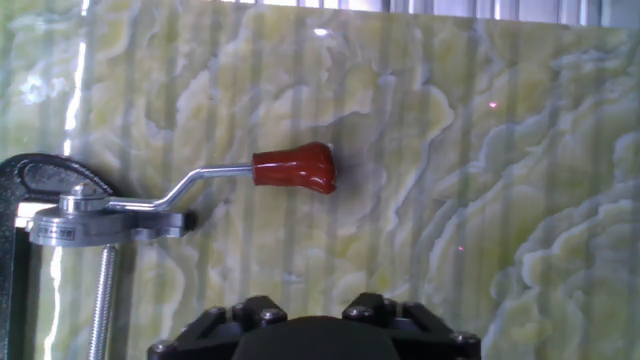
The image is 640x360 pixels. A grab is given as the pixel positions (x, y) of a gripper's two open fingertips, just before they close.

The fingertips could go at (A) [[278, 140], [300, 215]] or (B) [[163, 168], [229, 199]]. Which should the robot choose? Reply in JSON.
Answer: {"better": "B", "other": "off_balance"}

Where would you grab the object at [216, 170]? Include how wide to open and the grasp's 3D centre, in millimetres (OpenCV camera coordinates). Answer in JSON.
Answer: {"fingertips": [[167, 173], [209, 206]], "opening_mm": 48, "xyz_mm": [-122, 13, 411]}

